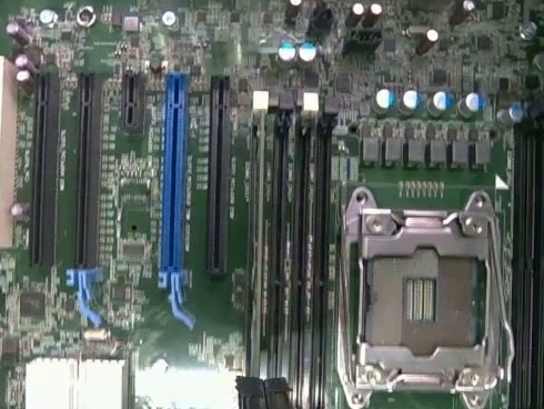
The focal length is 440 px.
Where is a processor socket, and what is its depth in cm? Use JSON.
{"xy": [427, 330], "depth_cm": 20.3}
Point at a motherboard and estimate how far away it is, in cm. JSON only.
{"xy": [262, 182], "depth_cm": 20.5}
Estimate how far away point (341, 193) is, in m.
0.20
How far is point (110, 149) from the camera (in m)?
0.21
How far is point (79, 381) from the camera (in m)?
0.20
